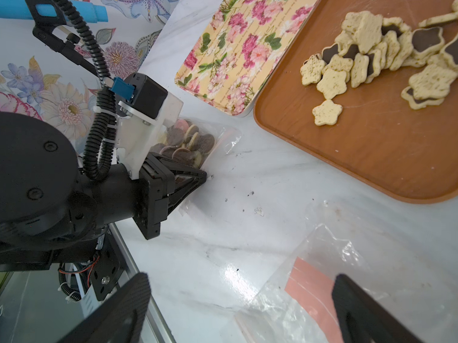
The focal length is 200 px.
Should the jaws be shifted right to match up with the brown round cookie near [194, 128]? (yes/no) no
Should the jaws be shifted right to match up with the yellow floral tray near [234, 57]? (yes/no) no
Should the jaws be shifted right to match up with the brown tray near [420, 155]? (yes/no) yes
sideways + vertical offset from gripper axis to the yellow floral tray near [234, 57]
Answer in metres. 0.014 metres to the left / 0.099 metres up
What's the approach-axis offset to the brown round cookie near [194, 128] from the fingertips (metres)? 0.253 metres
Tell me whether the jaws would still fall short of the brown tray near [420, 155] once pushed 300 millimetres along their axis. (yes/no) no
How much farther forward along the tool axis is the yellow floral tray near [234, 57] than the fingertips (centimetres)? 33.3 centimetres
